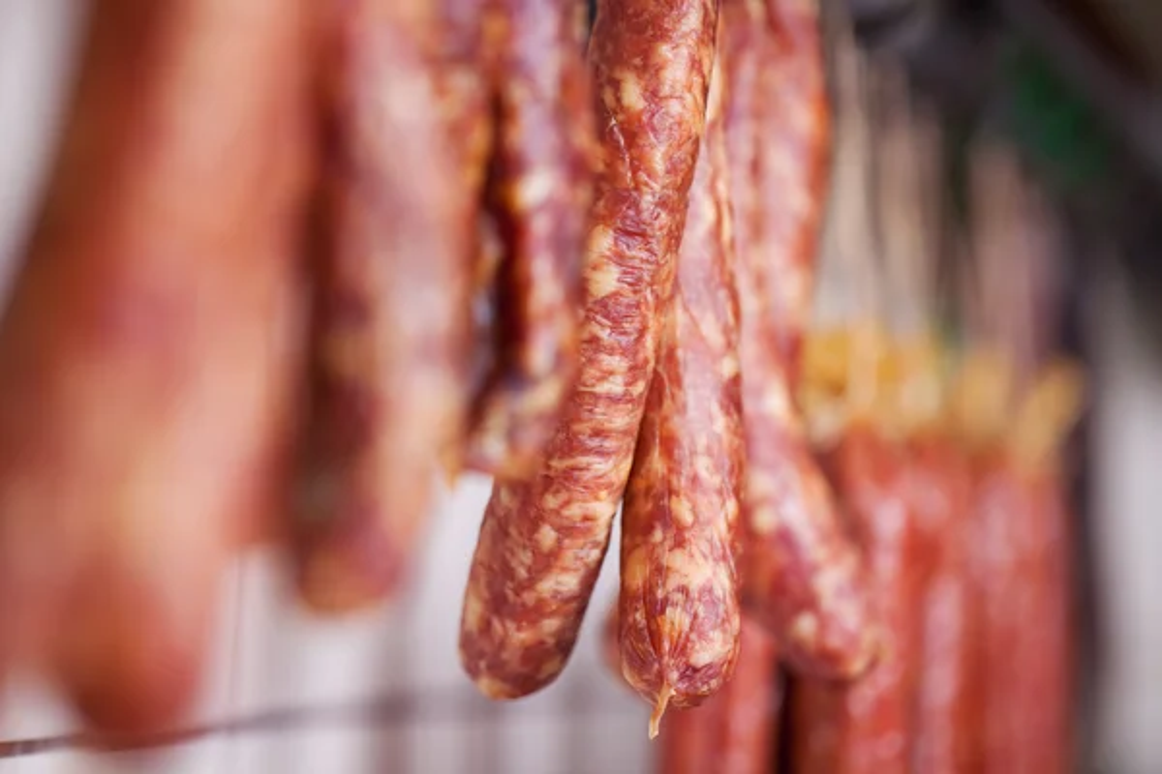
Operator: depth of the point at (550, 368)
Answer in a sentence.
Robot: From the viewpoint of this photo, the point at (550, 368) is 0.380 meters away.
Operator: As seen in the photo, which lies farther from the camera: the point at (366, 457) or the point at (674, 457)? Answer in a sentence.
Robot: Between the point at (674, 457) and the point at (366, 457), the one that lies farther from the camera is the point at (674, 457).
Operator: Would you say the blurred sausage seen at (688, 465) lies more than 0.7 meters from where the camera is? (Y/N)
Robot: N
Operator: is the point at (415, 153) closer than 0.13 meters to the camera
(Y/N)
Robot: N
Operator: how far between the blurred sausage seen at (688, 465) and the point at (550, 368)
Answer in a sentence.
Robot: The 3D distance between the blurred sausage seen at (688, 465) and the point at (550, 368) comes to 0.079 meters.
